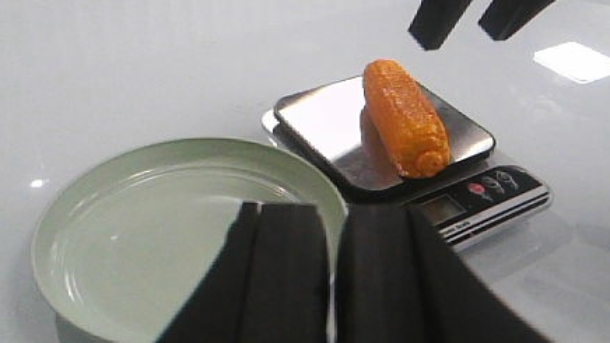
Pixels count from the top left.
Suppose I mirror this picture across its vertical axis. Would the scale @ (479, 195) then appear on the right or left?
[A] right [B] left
B
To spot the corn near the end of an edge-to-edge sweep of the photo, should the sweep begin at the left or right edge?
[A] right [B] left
B
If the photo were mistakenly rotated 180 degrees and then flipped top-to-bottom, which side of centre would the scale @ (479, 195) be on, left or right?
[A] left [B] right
A
